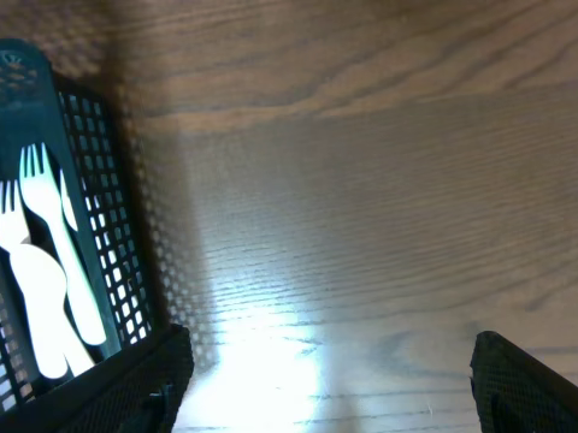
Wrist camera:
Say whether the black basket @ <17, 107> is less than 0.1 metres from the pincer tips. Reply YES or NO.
NO
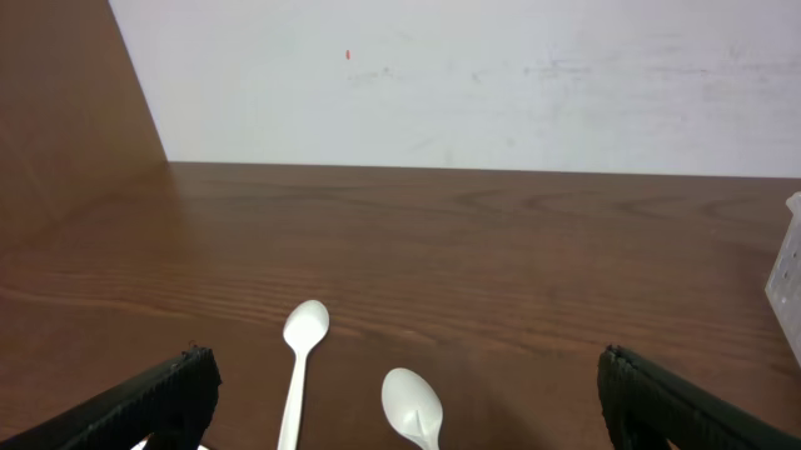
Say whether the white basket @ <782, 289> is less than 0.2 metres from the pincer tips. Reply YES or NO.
NO
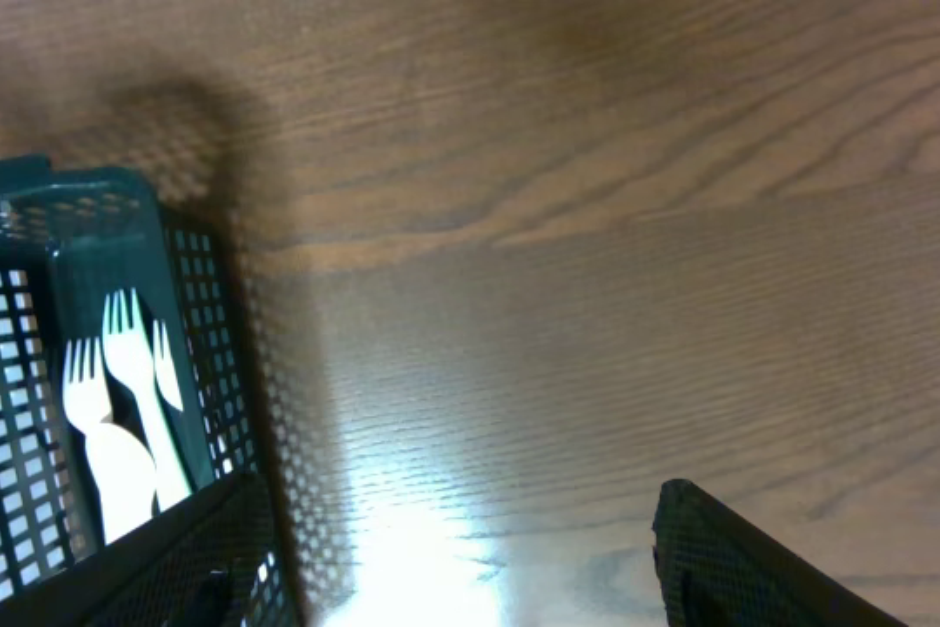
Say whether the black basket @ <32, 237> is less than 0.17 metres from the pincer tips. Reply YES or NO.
NO
